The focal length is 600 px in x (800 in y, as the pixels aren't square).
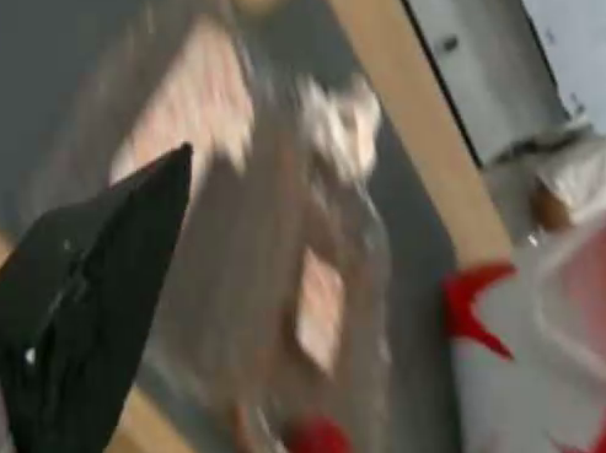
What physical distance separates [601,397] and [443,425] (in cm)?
13.8

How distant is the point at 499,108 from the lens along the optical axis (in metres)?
3.344

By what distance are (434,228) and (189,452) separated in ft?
1.421

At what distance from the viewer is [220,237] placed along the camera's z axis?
32.9 centimetres

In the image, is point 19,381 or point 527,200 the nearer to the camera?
point 19,381

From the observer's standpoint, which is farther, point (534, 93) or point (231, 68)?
point (534, 93)

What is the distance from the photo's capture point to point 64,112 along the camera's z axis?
0.266 meters

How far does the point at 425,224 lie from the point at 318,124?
232 mm

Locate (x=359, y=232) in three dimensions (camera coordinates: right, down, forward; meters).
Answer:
(0.042, 0.003, 0.429)

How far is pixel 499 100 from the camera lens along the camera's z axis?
130.57 inches

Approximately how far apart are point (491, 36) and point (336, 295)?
3.036 metres

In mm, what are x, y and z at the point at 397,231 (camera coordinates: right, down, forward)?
(91, 3, 558)

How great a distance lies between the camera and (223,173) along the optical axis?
345 millimetres

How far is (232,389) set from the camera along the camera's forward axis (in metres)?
0.301

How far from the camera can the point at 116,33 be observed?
30.8 centimetres

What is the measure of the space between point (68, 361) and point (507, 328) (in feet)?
1.554

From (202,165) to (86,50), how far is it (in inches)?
2.86

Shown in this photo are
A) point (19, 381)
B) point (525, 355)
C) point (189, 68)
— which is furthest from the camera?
point (525, 355)

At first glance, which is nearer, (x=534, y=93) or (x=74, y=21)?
(x=74, y=21)

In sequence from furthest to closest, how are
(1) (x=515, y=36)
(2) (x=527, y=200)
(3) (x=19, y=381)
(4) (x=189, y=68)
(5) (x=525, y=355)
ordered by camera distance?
(1) (x=515, y=36)
(2) (x=527, y=200)
(5) (x=525, y=355)
(4) (x=189, y=68)
(3) (x=19, y=381)

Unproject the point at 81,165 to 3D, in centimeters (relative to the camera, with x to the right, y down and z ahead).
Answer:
(-9.3, -2.0, 26.5)

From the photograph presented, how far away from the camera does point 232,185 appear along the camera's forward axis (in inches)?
13.82

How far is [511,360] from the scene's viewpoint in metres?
0.486
